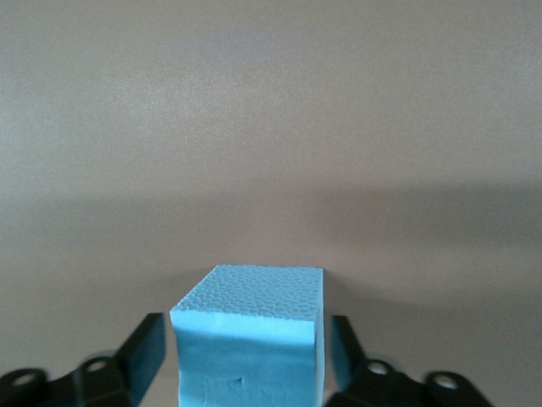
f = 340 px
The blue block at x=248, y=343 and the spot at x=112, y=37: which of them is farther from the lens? The spot at x=112, y=37, by depth.
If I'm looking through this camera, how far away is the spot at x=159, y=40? Roughly 176 millimetres.
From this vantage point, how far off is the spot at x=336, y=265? Roughly 177 millimetres.
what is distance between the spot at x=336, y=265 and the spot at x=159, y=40 It's about 151 millimetres.
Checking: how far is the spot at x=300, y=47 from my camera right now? Its depth is about 164 millimetres.
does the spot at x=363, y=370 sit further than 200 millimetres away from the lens no
